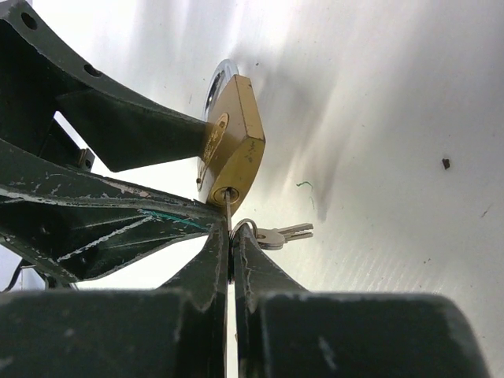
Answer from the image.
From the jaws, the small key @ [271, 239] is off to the right as seen in the photo.
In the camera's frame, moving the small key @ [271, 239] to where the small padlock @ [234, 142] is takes 2 centimetres to the left, 4 centimetres up and 1 centimetre back.
